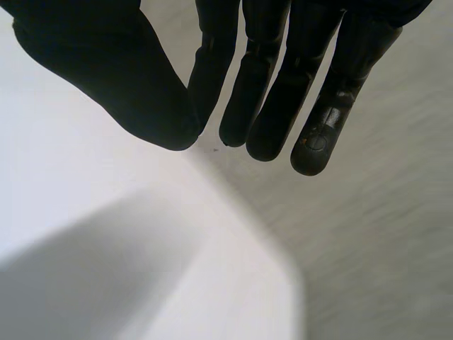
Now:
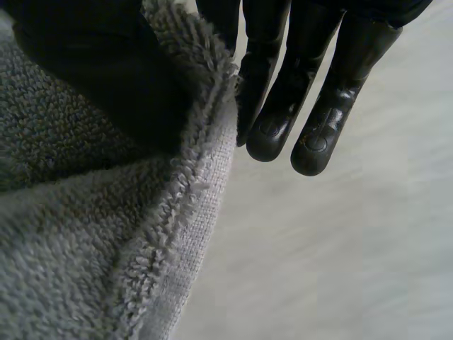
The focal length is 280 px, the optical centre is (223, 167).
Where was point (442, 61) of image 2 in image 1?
out of view
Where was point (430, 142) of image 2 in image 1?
out of view
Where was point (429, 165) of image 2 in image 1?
out of view
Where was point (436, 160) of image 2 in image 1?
out of view
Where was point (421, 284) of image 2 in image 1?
out of view
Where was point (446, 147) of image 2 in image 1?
out of view
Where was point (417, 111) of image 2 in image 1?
out of view
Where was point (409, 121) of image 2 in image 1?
out of view
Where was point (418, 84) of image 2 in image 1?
out of view
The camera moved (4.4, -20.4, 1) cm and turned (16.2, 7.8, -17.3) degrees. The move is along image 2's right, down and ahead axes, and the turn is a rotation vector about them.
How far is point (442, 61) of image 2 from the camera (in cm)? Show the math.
In image 1: out of view, so can't triangulate
Estimated depth ≈ 53.5 cm
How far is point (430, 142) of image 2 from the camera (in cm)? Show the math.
In image 1: out of view, so can't triangulate
Estimated depth ≈ 52.0 cm
